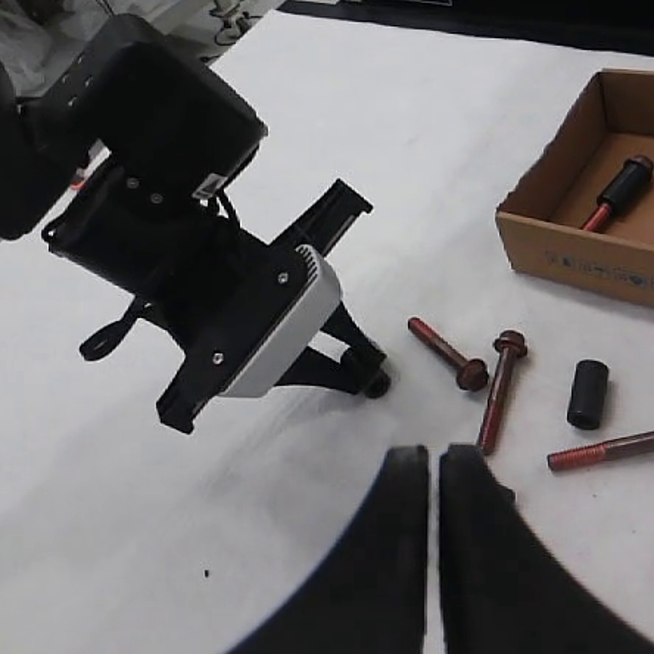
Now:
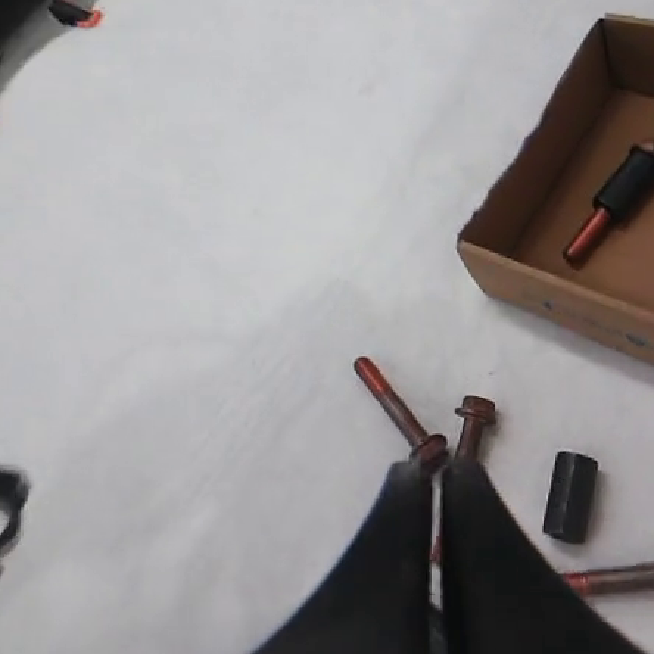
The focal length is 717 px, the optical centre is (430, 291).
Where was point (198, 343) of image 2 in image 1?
hidden
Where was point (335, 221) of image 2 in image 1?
[389, 230]
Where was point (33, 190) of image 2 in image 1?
hidden
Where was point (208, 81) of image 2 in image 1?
[283, 144]
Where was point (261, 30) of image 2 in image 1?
[328, 109]
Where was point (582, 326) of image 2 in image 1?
[593, 277]
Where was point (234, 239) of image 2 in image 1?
hidden
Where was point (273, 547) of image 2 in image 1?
[337, 459]
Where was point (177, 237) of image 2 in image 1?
hidden
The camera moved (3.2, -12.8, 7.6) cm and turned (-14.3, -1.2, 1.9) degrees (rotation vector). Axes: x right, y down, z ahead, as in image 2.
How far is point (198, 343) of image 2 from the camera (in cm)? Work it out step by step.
In image 1: hidden, so can't triangulate
Estimated depth ≈ 40.7 cm
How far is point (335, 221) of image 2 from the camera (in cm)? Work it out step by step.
In image 1: (389, 230)
Lens distortion: small
Without the rotation = (389, 230) rotated by (14.3, 1.2, -1.9) degrees = (397, 43)
Shift in y = 43 − 221 = -178 px
Pixels from centre = 43 − 291 = -248 px
Depth = (focal length × move down − pixels from centre × move ahead) / shift = (717 × (-12.8) − (-248) × 7.6) / (-178) = (-9177.6 − (-1884.8)) / (-178) = -7292.8 / (-178) = 41.0 cm
